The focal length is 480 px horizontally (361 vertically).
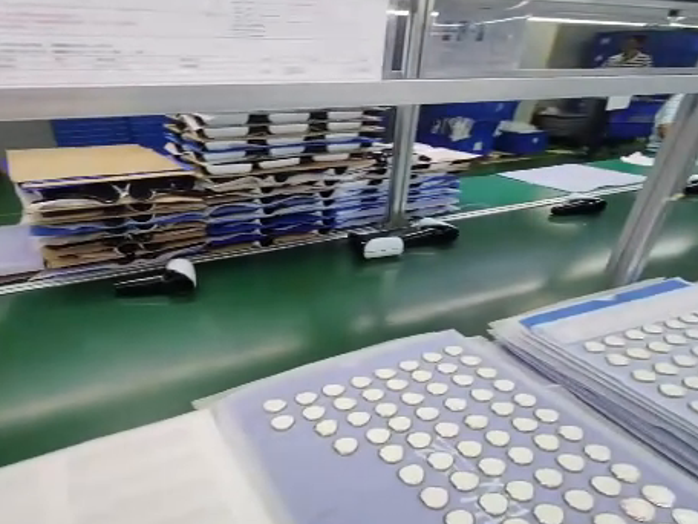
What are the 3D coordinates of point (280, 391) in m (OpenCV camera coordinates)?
(-0.091, 0.223, 0.620)

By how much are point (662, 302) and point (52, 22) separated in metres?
0.954

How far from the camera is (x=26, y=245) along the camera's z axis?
3.241 ft

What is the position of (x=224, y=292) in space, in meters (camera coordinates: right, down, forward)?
(-0.342, 0.108, 1.272)

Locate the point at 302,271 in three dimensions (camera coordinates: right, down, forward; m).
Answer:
(-0.141, 0.036, 1.387)

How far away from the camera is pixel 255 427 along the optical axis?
0.548 meters

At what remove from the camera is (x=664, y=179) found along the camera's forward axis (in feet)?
2.592

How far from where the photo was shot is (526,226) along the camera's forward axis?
1869 millimetres

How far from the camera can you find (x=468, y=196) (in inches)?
77.25

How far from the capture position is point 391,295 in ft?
5.436

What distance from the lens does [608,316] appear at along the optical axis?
78.8 cm

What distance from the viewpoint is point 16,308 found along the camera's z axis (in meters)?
0.952

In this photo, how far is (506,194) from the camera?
6.653 ft
